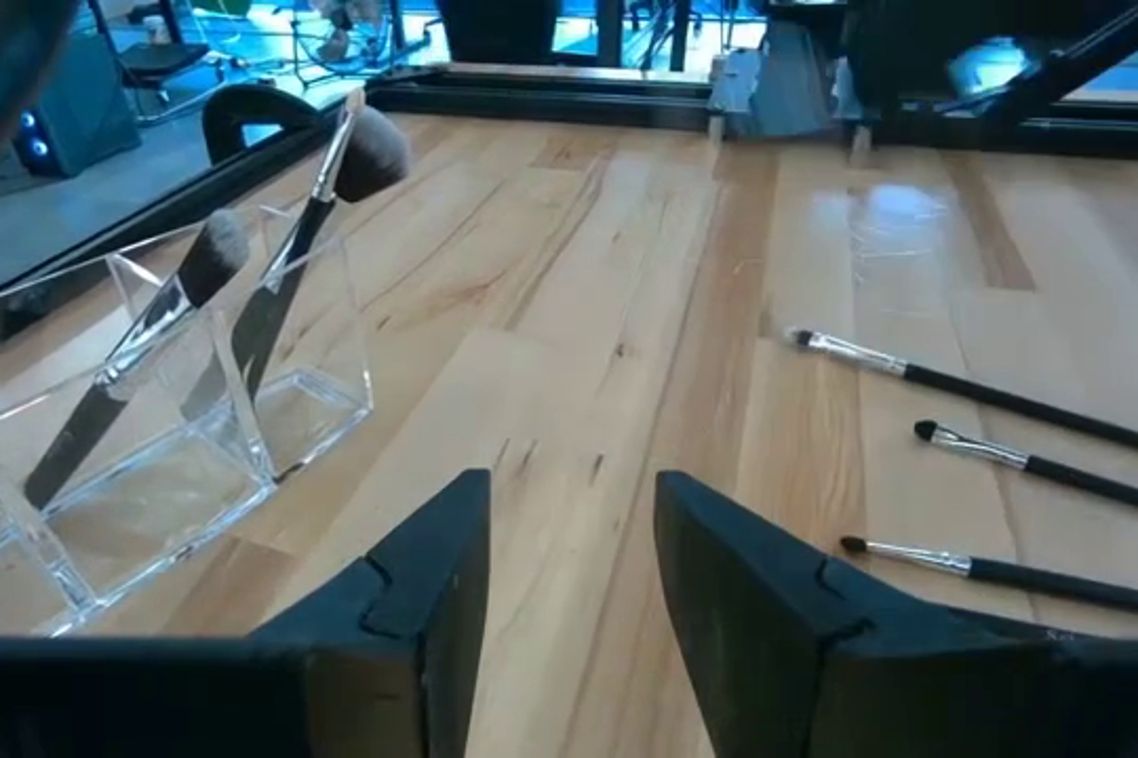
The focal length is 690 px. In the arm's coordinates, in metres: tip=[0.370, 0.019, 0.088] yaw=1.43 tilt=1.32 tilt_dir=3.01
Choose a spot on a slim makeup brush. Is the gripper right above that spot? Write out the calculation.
Slim makeup brush: pixel (934, 432)
Going straight down, the gripper lands: below the picture
Offset right in the picture ≈ 0.145 m
Offset up in the picture ≈ 0.126 m
Picture right, in the arm's axes = (cos(yaw), sin(yaw)) = (cos(1.43), sin(1.43)) = (0.140, 0.990)
Picture up, in the arm's axes = (-sin(yaw), cos(yaw)) = (-0.990, 0.140)
Move = offset right × picture right + offset up × picture up = 0.145 × (0.140, 0.990) + 0.126 × (-0.990, 0.140) = (-0.104, 0.161) m
Target = tip + move = (0.370, 0.019) + (-0.104, 0.161) = (0.266, 0.180) m
Distance to move = √((-0.104)² + 0.161²) = 0.192 m
Lined up (within 0.02 m)? 0.192 ≥ 0.02, so no
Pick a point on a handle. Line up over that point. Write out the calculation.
Handle: pixel (995, 571)
Going straight down, the gripper lands: below the picture
Offset right in the picture ≈ 0.131 m
Offset up in the picture ≈ 0.060 m
Picture right, in the arm's axes = (cos(yaw), sin(yaw)) = (cos(1.43), sin(1.43)) = (0.140, 0.990)
Picture up, in the arm's axes = (-sin(yaw), cos(yaw)) = (-0.990, 0.140)
Move = offset right × picture right + offset up × picture up = 0.131 × (0.140, 0.990) + 0.060 × (-0.990, 0.140) = (-0.041, 0.138) m
Target = tip + move = (0.370, 0.019) + (-0.041, 0.138) = (0.329, 0.157) m
Distance to move = √((-0.041)² + 0.138²) = 0.144 m
Lined up before the move (within 0.02 m)? 0.144 ≥ 0.02, so no
